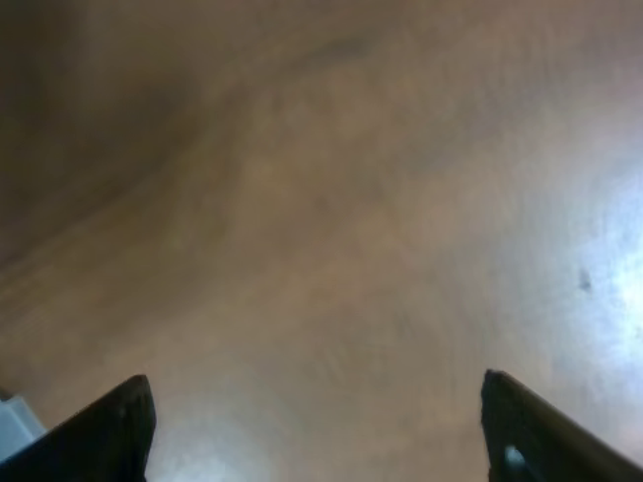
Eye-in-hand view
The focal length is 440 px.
- Give me the direct distance from the surface at (383,249) to the surface at (95,123). Give it in centimetres. Just the number.
= 15.6
- Depth of the surface at (95,123) from the viewer, in centimetres? Just the number.
= 21.2
- What is the distance between the camera and the surface at (492,233), in centimetres? Just the number.
= 20.3
- Estimate the true distance between the surface at (122,50) and the surface at (492,233). Give it in centimetres. Just the number.
= 19.4
